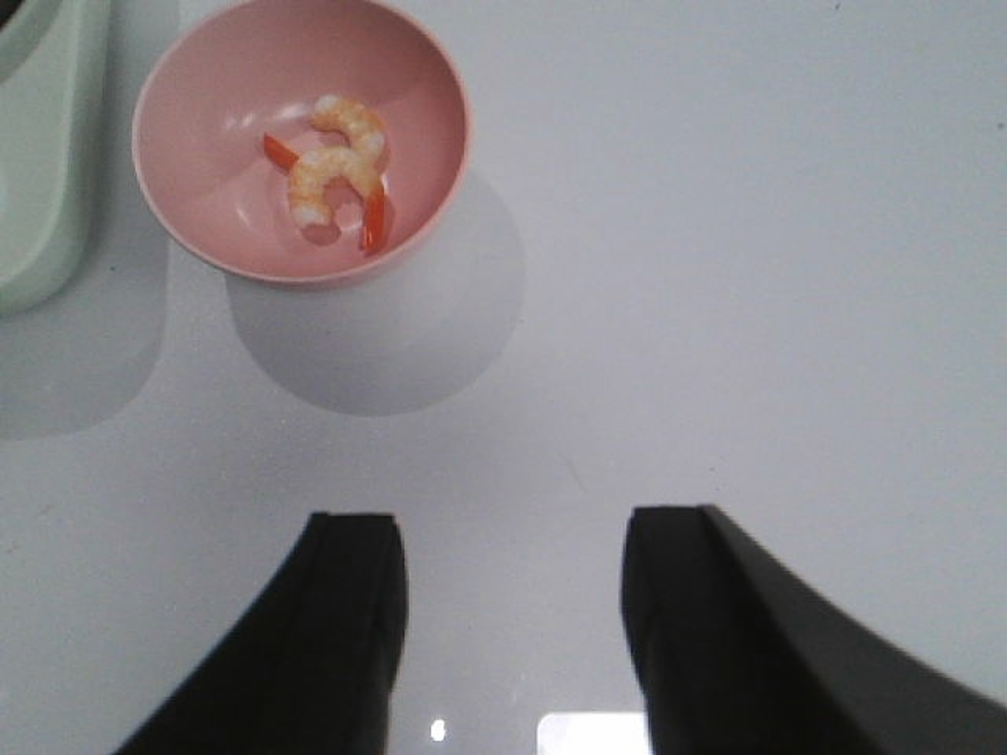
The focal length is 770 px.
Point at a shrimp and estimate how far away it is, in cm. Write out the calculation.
Pixel: (348, 117)
Opposite edges: (316, 102), (384, 144)
Apparent size = √((384 − 316)² + (144 − 102)²) = 80 px
Actual size ≈ 3.7 cm
Depth = focal length × actual size ÷ apparent size = 770 × 3.7 ÷ 80 = 35.6 cm
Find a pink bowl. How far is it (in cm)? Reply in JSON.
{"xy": [246, 74], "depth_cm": 34.3}
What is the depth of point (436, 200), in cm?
33.0
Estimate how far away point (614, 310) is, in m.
0.360
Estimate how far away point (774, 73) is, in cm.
39.8
